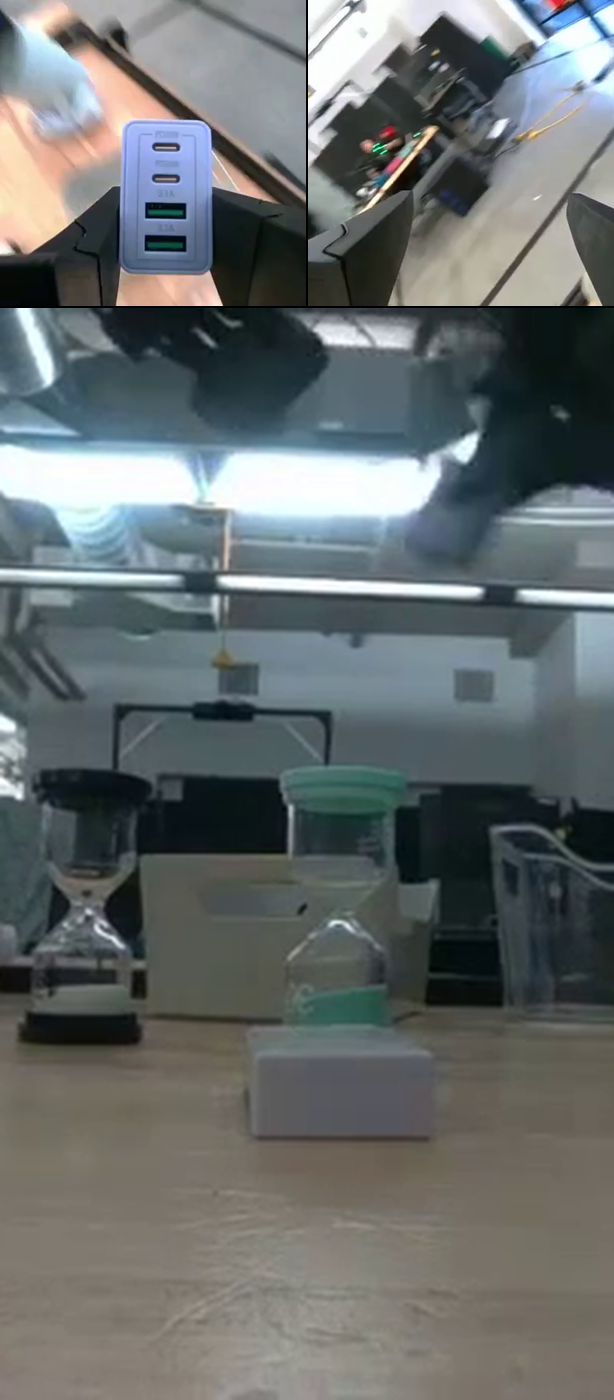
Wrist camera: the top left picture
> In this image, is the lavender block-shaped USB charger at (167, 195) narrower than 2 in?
Yes.
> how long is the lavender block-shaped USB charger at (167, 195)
0.045 m or so.
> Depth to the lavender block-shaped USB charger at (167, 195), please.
The lavender block-shaped USB charger at (167, 195) sits about 0.082 m away.
